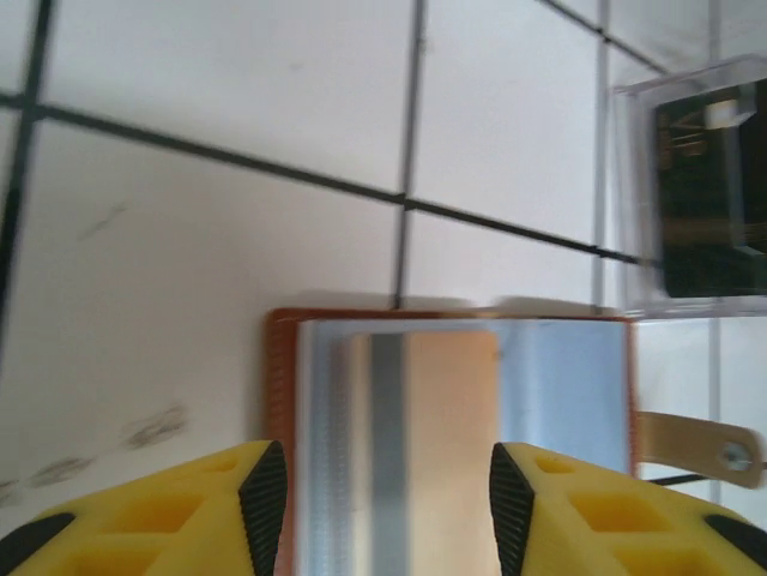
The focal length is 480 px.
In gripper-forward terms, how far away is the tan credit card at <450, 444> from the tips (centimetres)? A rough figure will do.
Roughly 4 centimetres.
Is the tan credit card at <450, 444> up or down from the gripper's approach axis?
Shift down.
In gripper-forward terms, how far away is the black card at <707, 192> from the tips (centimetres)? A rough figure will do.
Roughly 13 centimetres.
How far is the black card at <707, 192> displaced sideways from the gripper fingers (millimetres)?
139 millimetres to the right, approximately.
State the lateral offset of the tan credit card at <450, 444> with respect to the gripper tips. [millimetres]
Around 19 millimetres to the right.
